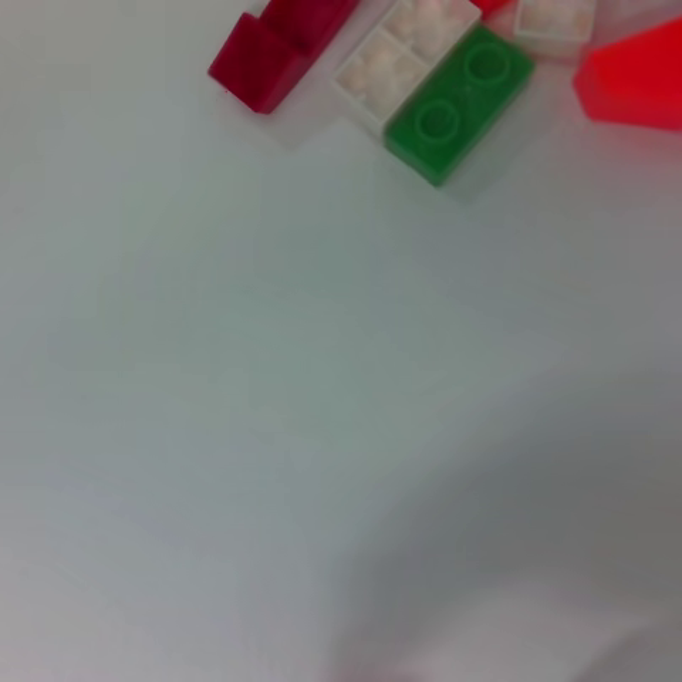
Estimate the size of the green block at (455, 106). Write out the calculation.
Actual size ≈ 3.2 cm
Edges: (407, 163), (509, 43)
Size in pixels = sqrt((509 - 407)^2 + (163 - 43)^2) = 157 px
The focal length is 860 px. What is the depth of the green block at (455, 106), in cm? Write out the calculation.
Distance = focal length * actual size / size in pixels = 860 * 3.2 / 157 = 17.5 cm
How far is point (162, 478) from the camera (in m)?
0.200
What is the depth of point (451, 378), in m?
0.191
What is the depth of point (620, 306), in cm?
18.7
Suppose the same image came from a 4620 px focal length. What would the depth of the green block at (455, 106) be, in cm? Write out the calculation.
Distance = focal length * actual size / size in pixels = 4620 * 3.2 / 157 = 94.2 cm
